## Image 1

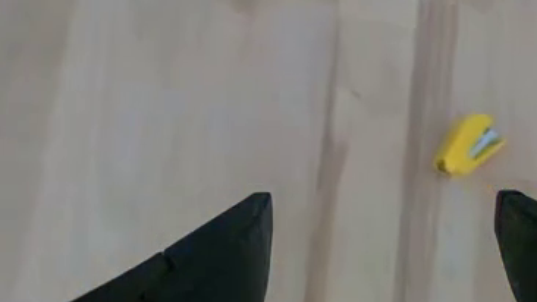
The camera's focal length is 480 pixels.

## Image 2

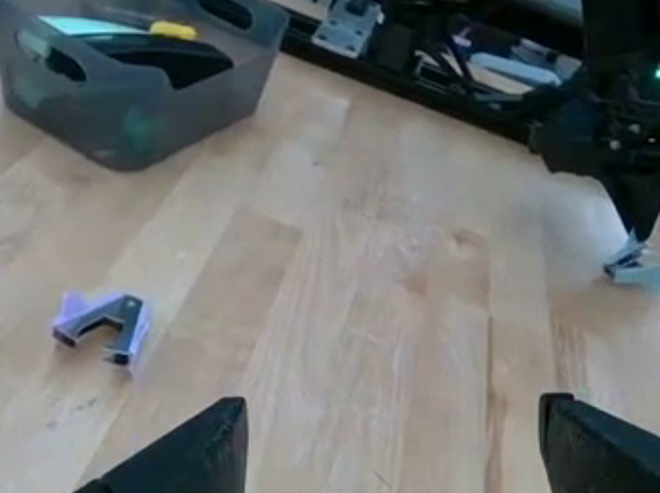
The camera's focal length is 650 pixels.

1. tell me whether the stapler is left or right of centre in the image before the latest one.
Right.
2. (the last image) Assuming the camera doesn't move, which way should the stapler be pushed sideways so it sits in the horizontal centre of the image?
Right.
